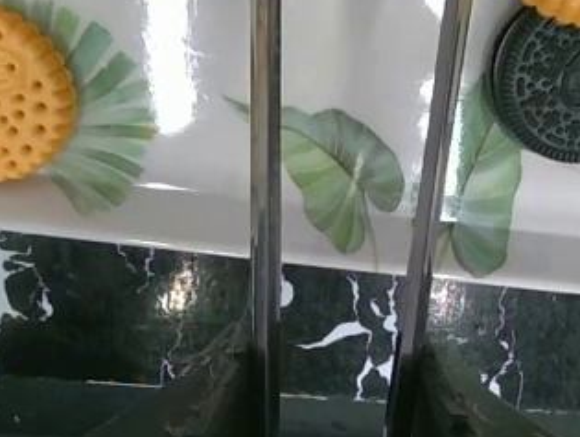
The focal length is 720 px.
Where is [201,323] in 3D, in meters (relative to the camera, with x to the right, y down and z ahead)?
(-0.028, 0.034, 0.234)

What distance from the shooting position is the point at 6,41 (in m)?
0.187

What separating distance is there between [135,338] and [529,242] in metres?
0.129

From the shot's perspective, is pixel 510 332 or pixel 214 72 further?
pixel 510 332

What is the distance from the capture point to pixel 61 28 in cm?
19.6

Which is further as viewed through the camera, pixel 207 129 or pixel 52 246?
pixel 52 246

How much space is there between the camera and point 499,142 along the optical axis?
200 mm

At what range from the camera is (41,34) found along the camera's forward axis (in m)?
0.193

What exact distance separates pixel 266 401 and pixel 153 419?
0.041 metres

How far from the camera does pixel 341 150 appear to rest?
20.4cm

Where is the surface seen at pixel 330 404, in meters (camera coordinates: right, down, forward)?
(0.014, 0.064, 0.245)

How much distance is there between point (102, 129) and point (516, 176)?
118 millimetres

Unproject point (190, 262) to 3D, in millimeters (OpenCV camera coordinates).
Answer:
(-30, 14, 226)

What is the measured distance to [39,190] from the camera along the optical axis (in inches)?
8.25

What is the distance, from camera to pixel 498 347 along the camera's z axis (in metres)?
0.229

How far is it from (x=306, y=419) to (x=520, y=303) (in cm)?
8.5

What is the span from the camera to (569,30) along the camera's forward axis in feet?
0.575

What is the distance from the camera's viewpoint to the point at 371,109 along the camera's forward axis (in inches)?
7.84

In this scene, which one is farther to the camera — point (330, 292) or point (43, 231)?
point (330, 292)

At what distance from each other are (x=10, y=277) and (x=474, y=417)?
0.180m

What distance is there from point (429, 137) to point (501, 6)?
0.126 ft
